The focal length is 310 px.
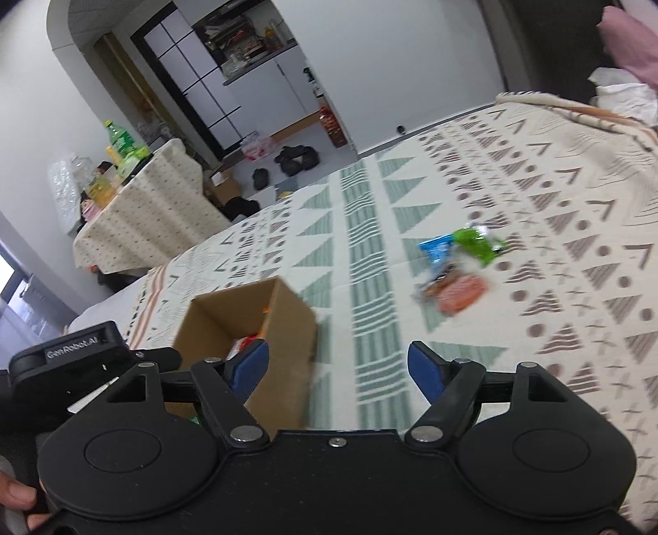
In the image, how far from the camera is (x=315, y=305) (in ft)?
1.349

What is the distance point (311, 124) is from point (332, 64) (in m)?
1.343

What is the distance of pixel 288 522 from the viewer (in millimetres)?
35

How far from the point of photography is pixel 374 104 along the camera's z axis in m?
1.373

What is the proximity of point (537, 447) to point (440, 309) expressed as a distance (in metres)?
0.278

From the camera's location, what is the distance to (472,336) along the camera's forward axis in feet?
0.903

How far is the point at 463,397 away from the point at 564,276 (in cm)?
28.2

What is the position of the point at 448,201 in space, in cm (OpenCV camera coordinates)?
(16.1, -10.1, 41.9)

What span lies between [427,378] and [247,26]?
324.2 centimetres

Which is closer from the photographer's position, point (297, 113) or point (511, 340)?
point (511, 340)

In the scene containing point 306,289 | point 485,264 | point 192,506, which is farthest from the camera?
point 306,289

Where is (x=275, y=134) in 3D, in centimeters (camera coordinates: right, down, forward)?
(-56.7, -124.8, 258.0)

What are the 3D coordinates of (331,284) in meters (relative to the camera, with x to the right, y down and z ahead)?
(-0.008, 0.019, 0.426)

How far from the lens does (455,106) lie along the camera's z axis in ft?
4.477

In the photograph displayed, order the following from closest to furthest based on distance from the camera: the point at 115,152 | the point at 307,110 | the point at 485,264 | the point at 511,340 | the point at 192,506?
the point at 192,506
the point at 511,340
the point at 485,264
the point at 115,152
the point at 307,110

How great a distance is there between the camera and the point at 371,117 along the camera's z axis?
142.7 cm

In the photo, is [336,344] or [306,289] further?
[306,289]

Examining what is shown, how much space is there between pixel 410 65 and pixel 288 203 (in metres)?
1.117

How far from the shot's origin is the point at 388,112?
1.406 m

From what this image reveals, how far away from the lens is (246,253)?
2.027ft

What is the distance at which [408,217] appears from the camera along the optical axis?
1.438ft

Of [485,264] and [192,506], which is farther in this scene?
[485,264]

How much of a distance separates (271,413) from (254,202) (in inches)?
66.76
